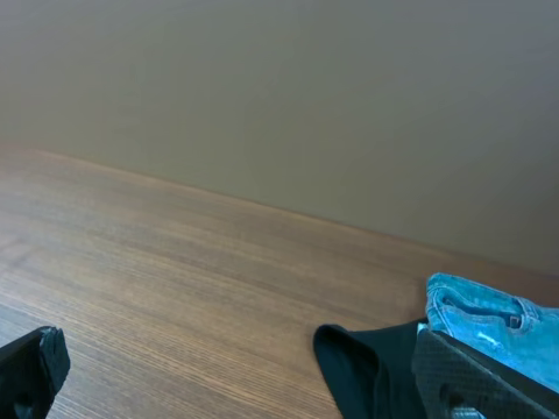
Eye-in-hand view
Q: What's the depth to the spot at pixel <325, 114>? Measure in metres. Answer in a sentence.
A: The z-distance from the camera to the spot at pixel <325, 114> is 0.578 m.
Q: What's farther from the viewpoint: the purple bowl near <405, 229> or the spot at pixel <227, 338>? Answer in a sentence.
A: I'd need a view that shows the purple bowl, and this one doesn't.
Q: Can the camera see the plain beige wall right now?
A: yep
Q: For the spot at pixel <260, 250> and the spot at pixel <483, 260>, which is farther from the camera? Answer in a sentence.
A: In terms of distance to the camera, between the spot at pixel <260, 250> and the spot at pixel <483, 260> the larger belongs to the spot at pixel <483, 260>.
